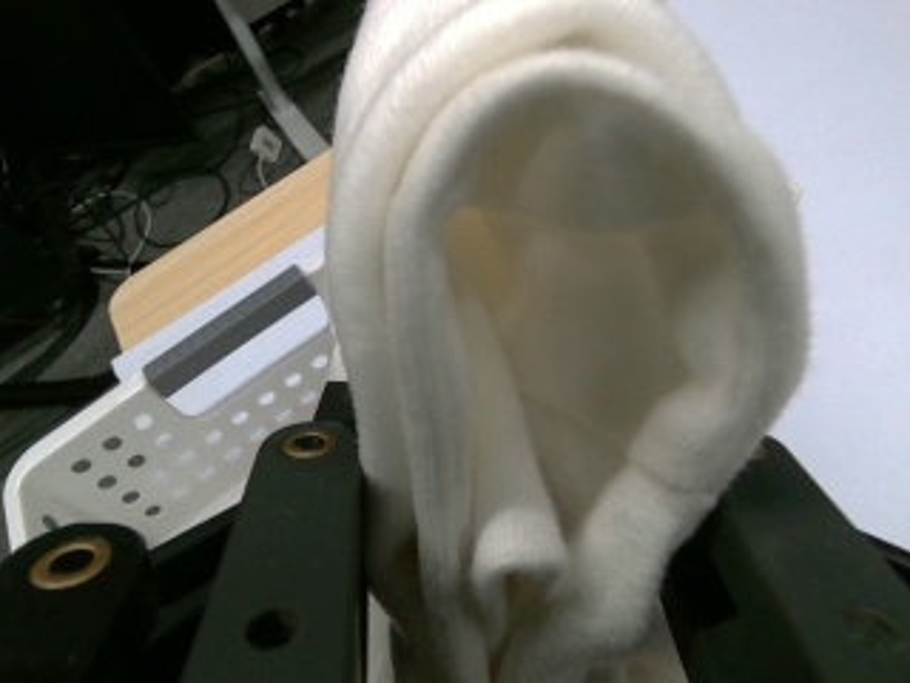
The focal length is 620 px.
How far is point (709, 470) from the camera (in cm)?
6.4
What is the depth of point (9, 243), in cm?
126.8
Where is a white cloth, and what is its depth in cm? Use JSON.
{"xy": [604, 362], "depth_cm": 7.3}
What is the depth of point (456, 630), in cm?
7.3
